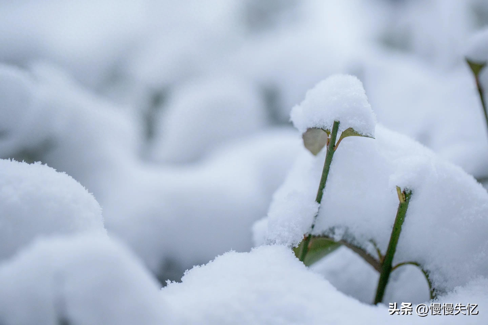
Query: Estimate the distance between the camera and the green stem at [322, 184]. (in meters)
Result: 0.210
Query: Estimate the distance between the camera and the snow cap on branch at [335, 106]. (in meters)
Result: 0.208
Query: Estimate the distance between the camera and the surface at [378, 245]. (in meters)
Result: 0.228
